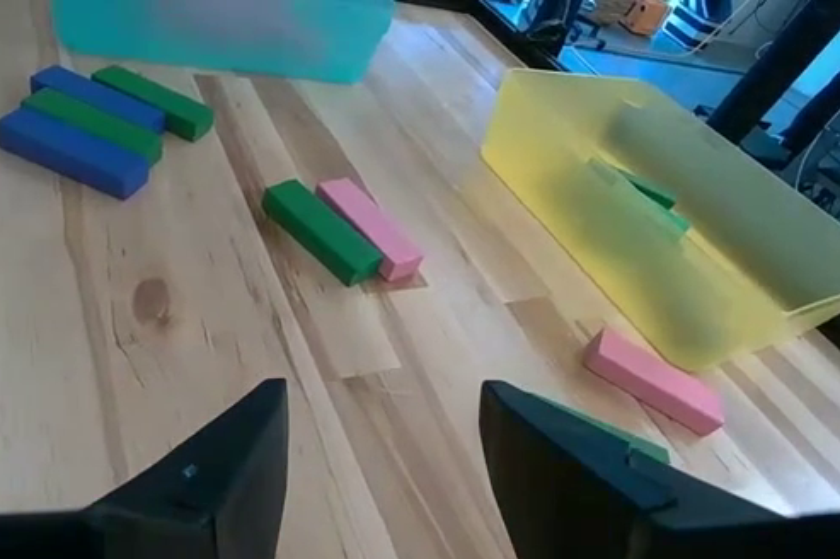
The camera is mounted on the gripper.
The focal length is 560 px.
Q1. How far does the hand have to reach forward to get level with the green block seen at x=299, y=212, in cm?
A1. 21.6 cm

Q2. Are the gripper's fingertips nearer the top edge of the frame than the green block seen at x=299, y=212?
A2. no

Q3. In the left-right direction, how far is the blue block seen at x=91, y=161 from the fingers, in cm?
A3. 14.5 cm to the left

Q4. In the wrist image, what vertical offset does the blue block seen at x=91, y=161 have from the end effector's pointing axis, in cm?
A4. 2.6 cm up

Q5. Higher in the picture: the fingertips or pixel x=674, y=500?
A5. the fingertips

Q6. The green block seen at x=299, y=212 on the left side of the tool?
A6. yes

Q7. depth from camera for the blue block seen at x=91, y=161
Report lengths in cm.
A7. 28.9 cm

